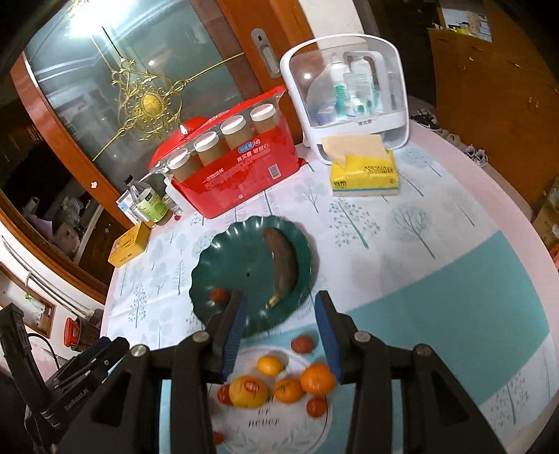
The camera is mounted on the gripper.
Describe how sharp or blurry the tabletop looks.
Mostly sharp and clear
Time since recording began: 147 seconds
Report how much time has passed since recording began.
147 seconds
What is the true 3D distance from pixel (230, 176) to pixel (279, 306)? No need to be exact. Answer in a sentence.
It's about 298 millimeters.
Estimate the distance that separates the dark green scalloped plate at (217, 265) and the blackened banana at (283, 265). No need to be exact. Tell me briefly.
Roughly 162 millimeters in a straight line.
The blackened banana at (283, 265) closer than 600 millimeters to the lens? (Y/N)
Y
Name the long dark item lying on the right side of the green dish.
A blackened banana
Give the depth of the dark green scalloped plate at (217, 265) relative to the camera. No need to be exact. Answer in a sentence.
I'd say 425 millimeters.
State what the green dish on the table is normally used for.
It is normally used for holding or serving food such as fruit.
